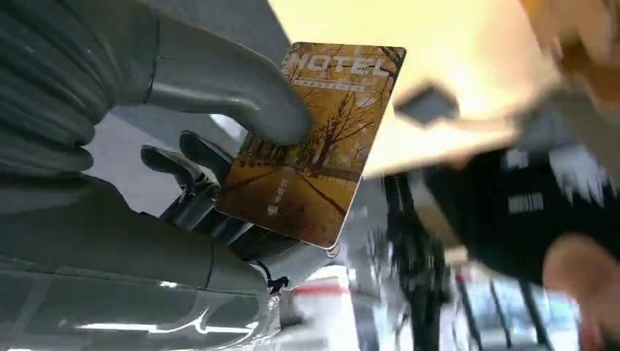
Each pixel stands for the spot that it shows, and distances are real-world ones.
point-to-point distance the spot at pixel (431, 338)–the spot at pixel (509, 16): 164.6cm
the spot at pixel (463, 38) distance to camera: 30.9cm
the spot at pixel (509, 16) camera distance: 28.9cm
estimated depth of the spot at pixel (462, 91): 40.3cm
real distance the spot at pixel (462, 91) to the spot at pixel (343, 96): 34.1cm
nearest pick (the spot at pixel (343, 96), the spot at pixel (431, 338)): the spot at pixel (343, 96)
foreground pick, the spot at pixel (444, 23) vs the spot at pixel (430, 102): the spot at pixel (444, 23)
